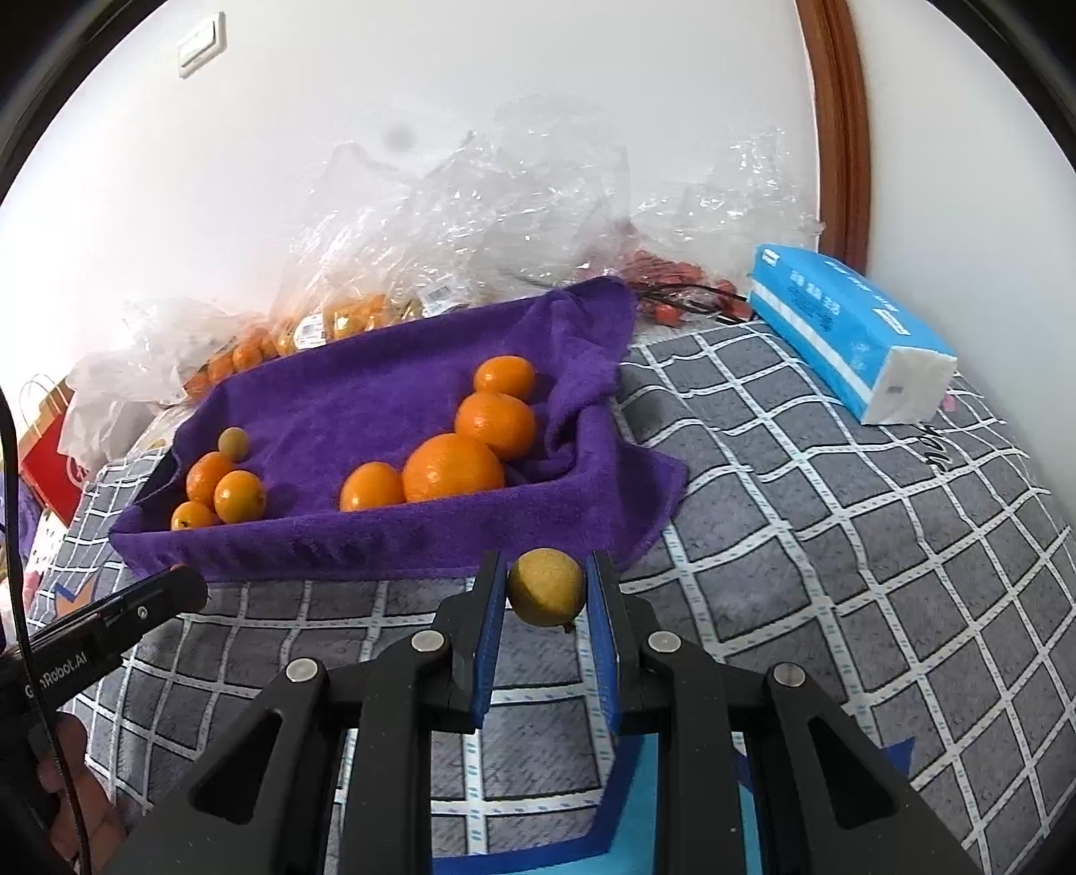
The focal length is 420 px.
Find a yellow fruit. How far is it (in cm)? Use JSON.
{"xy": [545, 587], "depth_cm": 10.6}
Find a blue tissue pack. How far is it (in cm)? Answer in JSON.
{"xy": [848, 330], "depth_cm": 18.5}
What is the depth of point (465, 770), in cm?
10.4
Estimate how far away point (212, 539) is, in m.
0.154
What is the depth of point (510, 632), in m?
0.144
